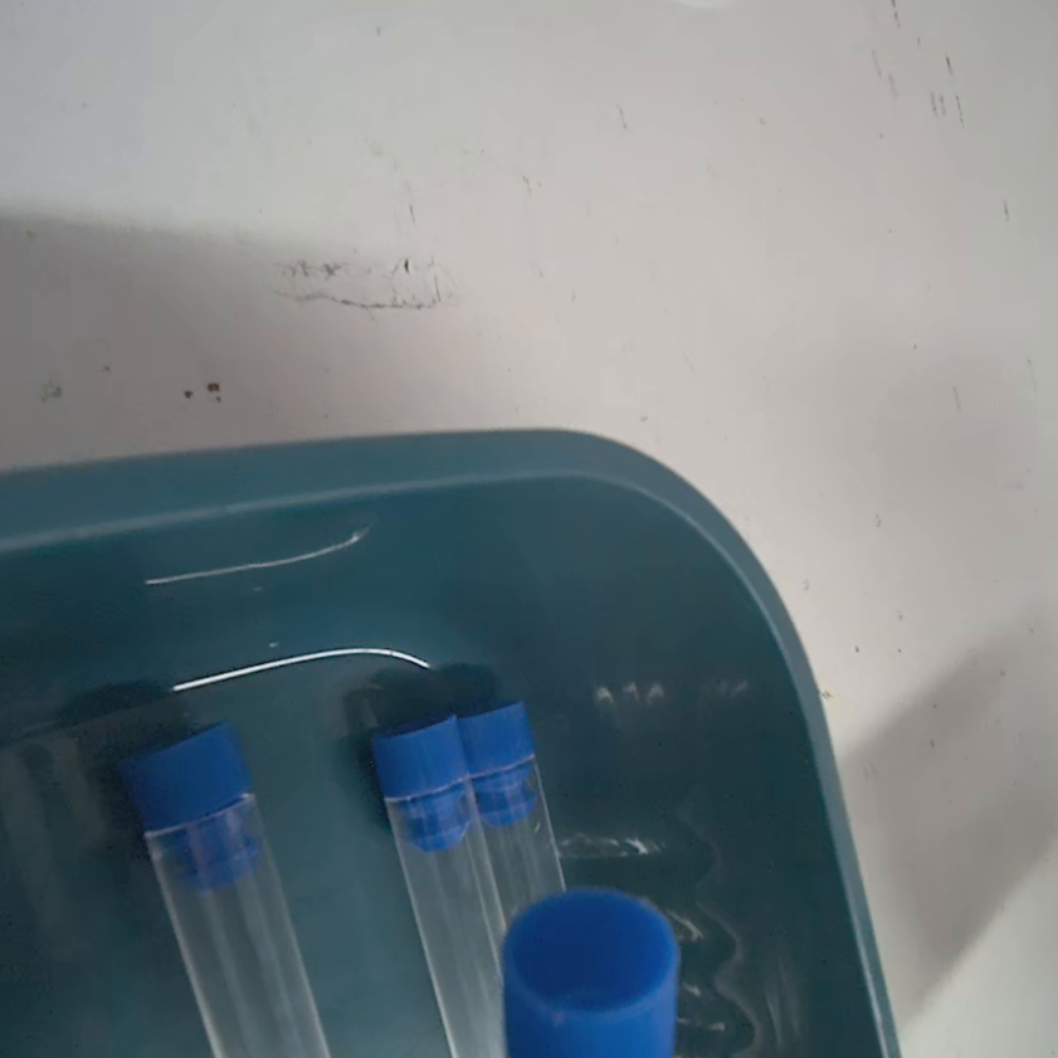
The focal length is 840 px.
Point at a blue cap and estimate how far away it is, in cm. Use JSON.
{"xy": [588, 934], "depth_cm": 7.4}
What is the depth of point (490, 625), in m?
0.155
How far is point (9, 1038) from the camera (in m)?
0.112
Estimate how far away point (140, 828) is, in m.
0.125
